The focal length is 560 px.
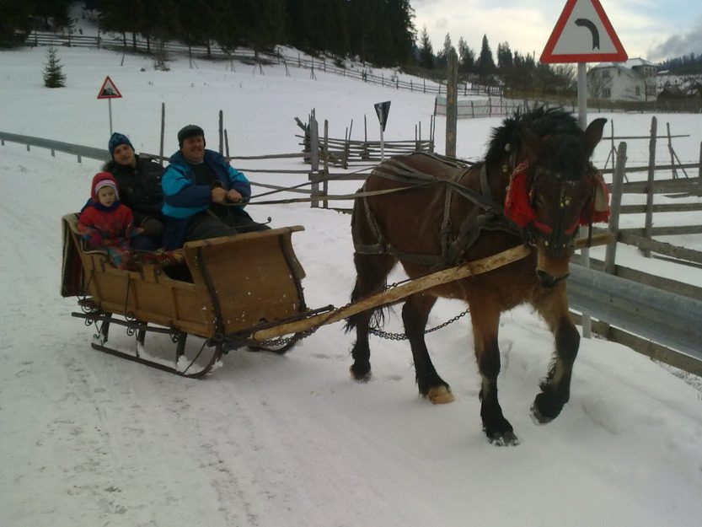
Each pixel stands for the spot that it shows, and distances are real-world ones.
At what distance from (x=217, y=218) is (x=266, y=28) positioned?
5096 cm

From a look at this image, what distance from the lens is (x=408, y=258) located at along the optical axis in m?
3.88

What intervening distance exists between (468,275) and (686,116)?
1473 inches

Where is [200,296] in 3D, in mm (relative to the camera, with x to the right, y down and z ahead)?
(-1124, 245, 4141)

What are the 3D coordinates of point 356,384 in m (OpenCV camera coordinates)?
(0.04, 0.93, 4.25)

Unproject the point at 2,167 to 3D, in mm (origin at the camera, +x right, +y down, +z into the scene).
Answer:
(-9414, -2592, 14992)

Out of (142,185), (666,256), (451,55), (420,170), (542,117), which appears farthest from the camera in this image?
(666,256)

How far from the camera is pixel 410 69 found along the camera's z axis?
69.2 m

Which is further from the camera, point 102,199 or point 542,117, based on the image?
point 102,199

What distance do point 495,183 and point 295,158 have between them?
19.6 meters

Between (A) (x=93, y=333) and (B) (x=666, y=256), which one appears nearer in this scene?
(A) (x=93, y=333)

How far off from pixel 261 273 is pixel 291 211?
644cm

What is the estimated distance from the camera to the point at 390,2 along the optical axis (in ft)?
240

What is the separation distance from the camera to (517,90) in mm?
50812

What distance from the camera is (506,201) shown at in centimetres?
278

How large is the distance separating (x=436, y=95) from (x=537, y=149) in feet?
159

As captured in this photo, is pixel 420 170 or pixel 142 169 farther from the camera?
pixel 142 169

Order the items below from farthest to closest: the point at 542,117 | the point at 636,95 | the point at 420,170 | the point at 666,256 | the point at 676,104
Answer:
the point at 636,95 → the point at 676,104 → the point at 666,256 → the point at 420,170 → the point at 542,117

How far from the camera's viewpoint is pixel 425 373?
3.89 meters

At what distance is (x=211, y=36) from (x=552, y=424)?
5233 centimetres

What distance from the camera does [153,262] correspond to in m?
4.34

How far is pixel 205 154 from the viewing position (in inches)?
189

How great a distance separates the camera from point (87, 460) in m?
3.11
